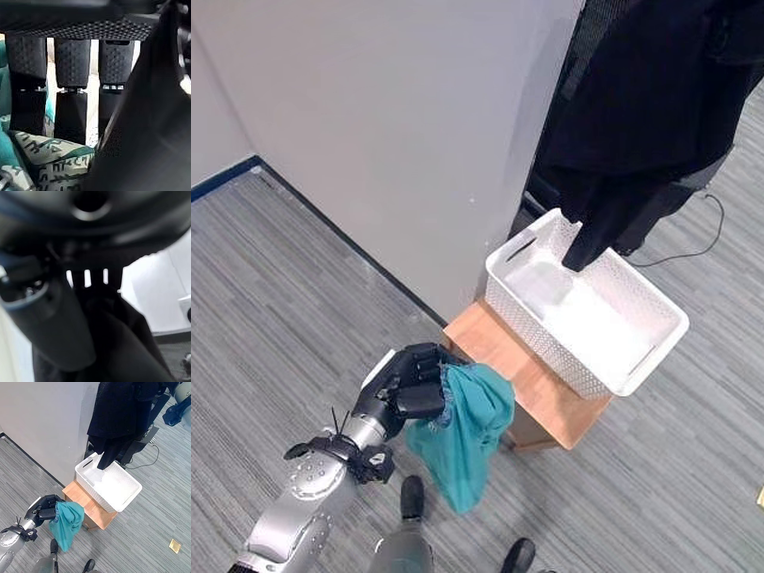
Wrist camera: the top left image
If I'm looking through this camera, how far away is point column 153, row 86 (meters)? A rough figure will do. Answer in JSON.
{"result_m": 0.08}

What's the depth of point column 82, row 16 in this frame (meters)? A rough figure will do. Answer in JSON.
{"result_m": 0.08}

I need to know which is nearer the camera, point column 86, row 47 or point column 132, row 186. Answer in JSON.
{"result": "point column 132, row 186"}

So how far away from us is point column 152, row 78 in this picture (meters)? A rough figure will do. Answer in JSON.
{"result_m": 0.08}

Please report the distance between the lens and point column 157, row 121. Measure in meters. A rough figure will do. Answer in JSON.
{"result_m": 0.08}

Find the distance between point column 120, row 4 and the camera. Measure in meters. A rough figure will do. Answer in JSON.
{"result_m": 0.08}

Please estimate how far point column 153, row 86 lies from point column 82, row 16. Measure in meters. A rough figure will do. Answer in JSON.
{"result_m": 0.03}

